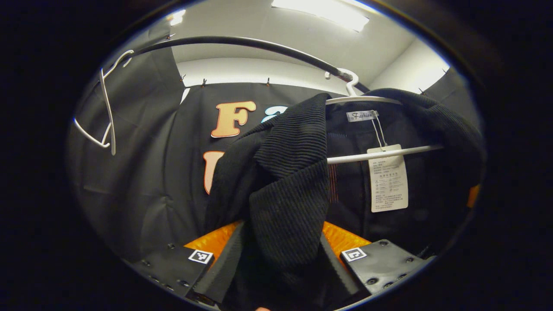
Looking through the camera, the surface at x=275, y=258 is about 8 cm away.
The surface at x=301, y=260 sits 7 cm from the camera.
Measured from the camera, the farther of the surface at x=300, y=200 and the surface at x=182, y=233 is the surface at x=182, y=233.
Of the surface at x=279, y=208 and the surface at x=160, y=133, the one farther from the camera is the surface at x=160, y=133.
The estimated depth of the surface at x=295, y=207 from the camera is 9 cm.
